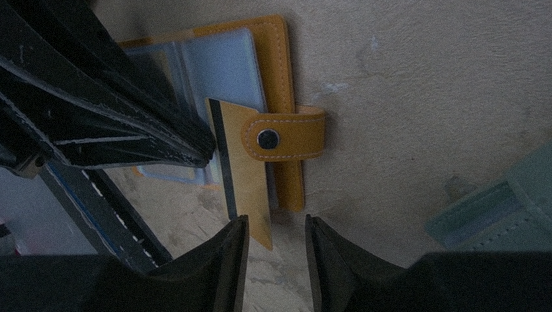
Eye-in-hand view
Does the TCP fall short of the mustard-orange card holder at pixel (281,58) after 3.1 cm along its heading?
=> Yes.
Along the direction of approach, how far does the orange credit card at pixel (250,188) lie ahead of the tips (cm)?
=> 2.1
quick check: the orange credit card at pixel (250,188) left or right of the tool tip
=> left
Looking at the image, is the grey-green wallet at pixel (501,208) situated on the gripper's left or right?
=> right
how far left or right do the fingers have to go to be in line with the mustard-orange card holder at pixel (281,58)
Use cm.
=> 0.3 to the right
